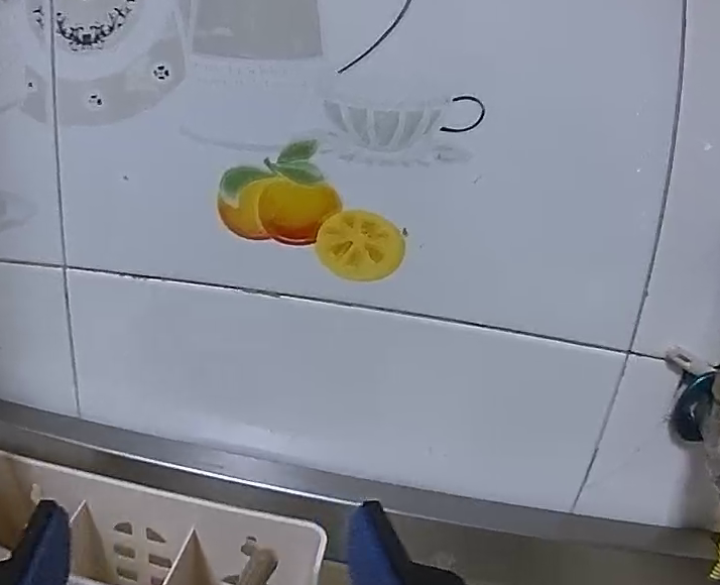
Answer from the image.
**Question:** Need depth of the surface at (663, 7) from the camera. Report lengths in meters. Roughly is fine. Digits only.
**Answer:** 0.26

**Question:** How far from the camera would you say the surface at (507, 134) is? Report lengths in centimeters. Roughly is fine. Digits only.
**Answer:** 29

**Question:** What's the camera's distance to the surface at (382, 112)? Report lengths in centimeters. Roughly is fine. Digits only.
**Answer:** 30

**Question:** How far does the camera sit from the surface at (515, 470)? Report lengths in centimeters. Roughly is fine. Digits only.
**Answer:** 35

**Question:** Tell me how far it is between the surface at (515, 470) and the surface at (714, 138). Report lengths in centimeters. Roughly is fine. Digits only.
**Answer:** 22

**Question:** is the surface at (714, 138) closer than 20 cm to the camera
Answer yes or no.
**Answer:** No

